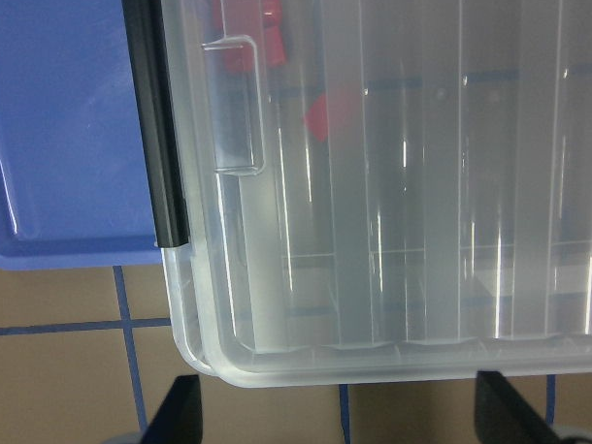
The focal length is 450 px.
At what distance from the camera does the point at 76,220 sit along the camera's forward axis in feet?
1.576

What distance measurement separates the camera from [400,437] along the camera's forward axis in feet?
1.744

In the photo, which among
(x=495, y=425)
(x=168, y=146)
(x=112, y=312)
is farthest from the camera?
(x=112, y=312)

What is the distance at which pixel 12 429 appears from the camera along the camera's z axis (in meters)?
0.543

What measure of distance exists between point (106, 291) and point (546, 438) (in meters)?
0.476

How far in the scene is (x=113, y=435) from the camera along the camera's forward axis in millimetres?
541

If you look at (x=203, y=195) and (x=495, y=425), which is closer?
(x=495, y=425)

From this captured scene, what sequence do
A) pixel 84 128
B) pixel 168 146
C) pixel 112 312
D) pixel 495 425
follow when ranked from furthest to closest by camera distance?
pixel 112 312, pixel 84 128, pixel 168 146, pixel 495 425

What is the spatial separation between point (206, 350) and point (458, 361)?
176 mm

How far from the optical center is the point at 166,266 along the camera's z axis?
1.024ft

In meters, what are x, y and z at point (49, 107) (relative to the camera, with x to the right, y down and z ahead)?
(-0.248, -0.116, 0.456)

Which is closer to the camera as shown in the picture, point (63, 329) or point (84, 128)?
point (84, 128)

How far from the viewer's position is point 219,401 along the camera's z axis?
52.7cm

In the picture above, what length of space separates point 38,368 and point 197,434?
1.570 feet

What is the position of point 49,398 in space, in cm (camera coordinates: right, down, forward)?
(-29.0, 20.9, 53.2)

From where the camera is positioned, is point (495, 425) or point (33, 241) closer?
point (495, 425)

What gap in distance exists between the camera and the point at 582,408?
0.518m

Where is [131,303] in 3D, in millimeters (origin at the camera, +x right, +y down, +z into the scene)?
(-183, 91, 503)

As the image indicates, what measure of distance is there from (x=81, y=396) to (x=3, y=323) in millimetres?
121

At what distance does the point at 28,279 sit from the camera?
0.499 m

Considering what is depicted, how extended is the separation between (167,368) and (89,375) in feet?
0.301

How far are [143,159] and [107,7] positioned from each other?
148mm

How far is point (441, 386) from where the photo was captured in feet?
1.693
